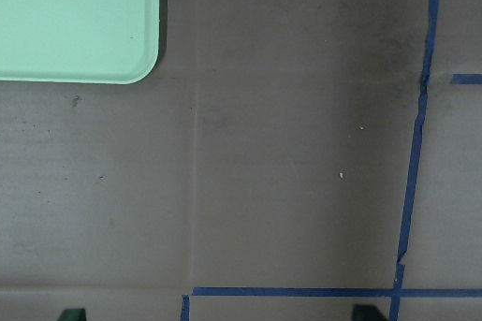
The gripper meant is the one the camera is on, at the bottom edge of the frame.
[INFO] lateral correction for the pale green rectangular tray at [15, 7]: Left.
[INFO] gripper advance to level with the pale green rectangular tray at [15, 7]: 10.7 in.
